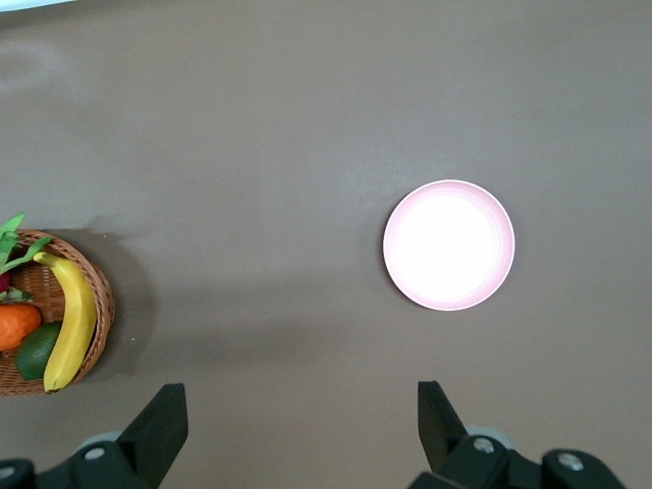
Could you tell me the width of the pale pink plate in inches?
~7.9 inches
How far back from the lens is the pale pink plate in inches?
~24.0 inches
